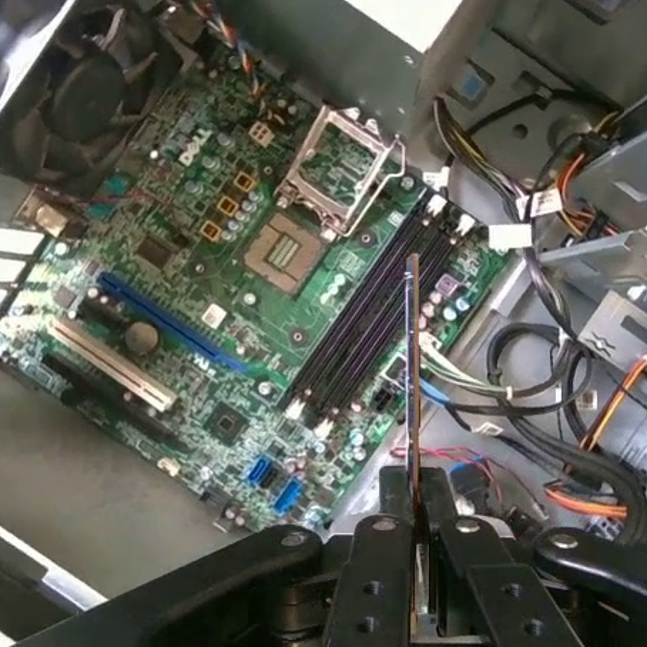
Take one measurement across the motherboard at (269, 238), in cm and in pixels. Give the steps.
Real span: about 24.7 cm
Edges: (118, 438), (358, 121)
Apparent span = sqrt((358 - 118)^2 + (438 - 121)^2) = 398 px
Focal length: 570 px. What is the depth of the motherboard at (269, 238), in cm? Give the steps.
Depth = focal length * real span / apparent span = 570 * 24.7 / 398 = 35.4 cm
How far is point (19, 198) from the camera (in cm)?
30.8
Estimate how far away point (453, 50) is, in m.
0.281
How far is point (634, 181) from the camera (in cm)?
28.8
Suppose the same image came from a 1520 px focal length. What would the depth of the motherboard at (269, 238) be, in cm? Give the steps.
Depth = focal length * real span / apparent span = 1520 * 24.7 / 398 = 94.3 cm
